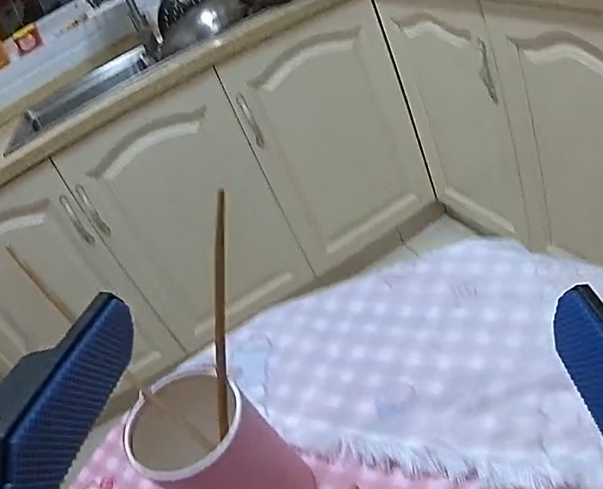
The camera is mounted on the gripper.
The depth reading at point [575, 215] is 97.9 cm.
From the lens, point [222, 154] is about 123.1 cm away.
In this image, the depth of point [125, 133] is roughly 112.2 cm.
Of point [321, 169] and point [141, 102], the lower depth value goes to point [141, 102].
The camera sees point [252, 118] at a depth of 122.2 cm.
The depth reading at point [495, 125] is 106.0 cm.
